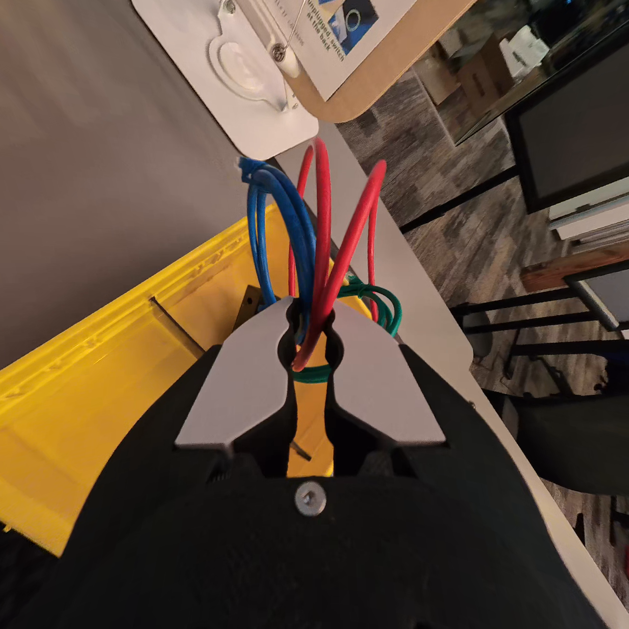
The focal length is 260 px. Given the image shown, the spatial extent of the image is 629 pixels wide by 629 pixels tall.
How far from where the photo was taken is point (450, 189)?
208.7 centimetres

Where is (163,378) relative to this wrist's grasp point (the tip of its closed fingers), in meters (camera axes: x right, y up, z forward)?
(-0.148, -0.070, 0.117)

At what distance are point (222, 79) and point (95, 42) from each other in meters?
0.130

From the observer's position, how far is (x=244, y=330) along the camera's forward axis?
0.337ft

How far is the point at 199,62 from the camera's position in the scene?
1.091 feet

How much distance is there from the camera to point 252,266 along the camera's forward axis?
32.8 centimetres

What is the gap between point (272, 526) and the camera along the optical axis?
0.047 metres

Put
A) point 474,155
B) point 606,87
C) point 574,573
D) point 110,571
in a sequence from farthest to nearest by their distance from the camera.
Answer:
point 474,155 > point 574,573 > point 606,87 > point 110,571

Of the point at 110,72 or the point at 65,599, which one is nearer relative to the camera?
the point at 65,599

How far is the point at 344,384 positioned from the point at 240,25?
1.732ft

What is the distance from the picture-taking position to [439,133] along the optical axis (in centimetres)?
212.9

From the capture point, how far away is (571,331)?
301.1cm

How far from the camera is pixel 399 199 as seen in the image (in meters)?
1.707

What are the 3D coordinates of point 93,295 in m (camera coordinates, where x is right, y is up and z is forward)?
(-0.205, 0.017, 0.244)

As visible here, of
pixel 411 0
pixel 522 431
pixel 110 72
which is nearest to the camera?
pixel 411 0

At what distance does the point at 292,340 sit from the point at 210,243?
5.56 inches

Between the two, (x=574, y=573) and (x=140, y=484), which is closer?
(x=140, y=484)

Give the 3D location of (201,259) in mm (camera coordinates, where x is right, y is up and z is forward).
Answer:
(-93, 45, 218)

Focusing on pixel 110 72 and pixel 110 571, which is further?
pixel 110 72

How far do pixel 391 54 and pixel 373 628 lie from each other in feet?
1.030

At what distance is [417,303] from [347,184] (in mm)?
248

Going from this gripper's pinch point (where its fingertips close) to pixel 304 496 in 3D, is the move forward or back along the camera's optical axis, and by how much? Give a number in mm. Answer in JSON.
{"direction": "back", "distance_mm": 93}

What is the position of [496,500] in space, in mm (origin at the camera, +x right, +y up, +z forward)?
(37, -38, 53)

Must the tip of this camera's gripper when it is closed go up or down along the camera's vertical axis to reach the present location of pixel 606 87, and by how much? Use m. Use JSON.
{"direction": "up", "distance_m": 0.415}

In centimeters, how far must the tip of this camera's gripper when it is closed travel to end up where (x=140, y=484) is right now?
10.5

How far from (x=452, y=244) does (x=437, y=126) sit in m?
1.025

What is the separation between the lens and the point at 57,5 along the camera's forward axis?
0.265 meters
